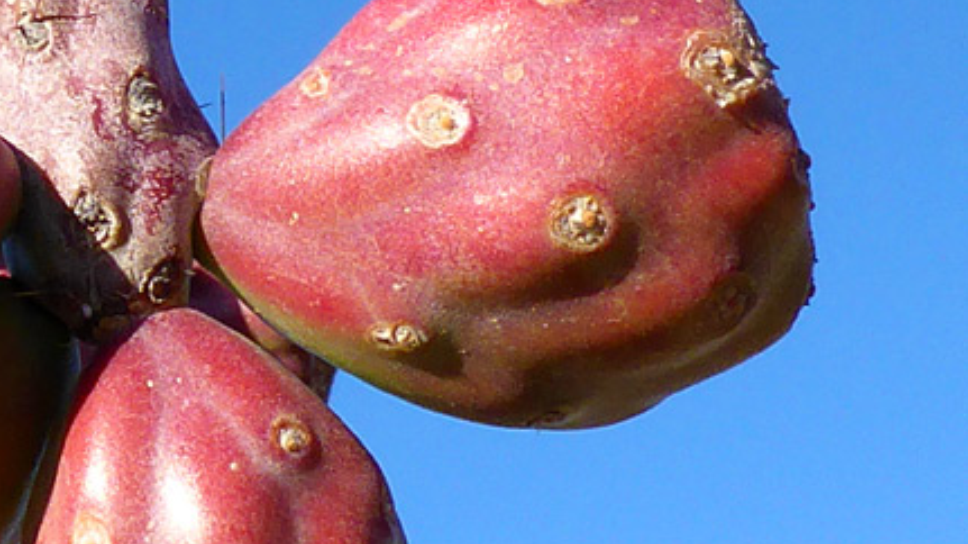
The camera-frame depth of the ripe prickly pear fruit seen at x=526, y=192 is 25.6 centimetres.
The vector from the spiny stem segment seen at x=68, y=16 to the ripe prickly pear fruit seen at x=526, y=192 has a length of 4.6 centimetres.
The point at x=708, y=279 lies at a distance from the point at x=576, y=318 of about 0.8 centimetres.
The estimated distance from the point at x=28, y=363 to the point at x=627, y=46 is 4.6 centimetres.
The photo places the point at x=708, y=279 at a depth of 25.7 centimetres.
